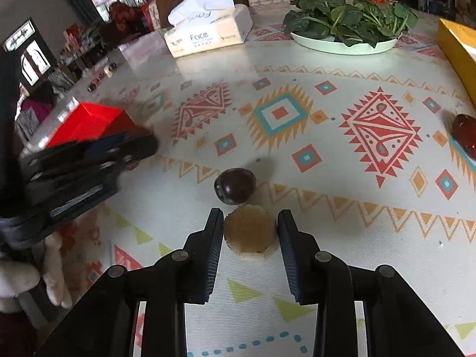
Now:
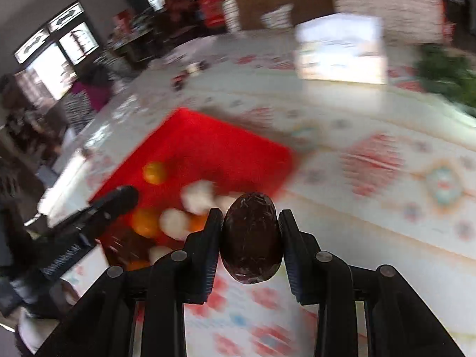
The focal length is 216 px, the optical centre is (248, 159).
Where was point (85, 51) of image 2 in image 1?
[40, 71]
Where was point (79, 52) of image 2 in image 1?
[33, 72]
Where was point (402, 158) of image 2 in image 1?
[233, 97]
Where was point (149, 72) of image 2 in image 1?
[82, 80]
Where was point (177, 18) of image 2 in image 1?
[123, 27]
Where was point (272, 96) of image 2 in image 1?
[148, 78]
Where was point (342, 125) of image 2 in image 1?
[188, 84]
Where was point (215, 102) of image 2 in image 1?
[110, 94]
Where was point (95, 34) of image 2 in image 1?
[47, 52]
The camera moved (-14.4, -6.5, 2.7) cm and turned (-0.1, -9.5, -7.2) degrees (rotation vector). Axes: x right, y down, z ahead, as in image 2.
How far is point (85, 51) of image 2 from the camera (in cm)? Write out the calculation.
Same point in image 1: (40, 71)
Lens distortion: too large to triangulate
Depth by eye: about 338.2 cm
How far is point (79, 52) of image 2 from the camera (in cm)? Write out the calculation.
Same point in image 1: (33, 72)
Lens distortion: too large to triangulate
Depth by eye: about 326.8 cm
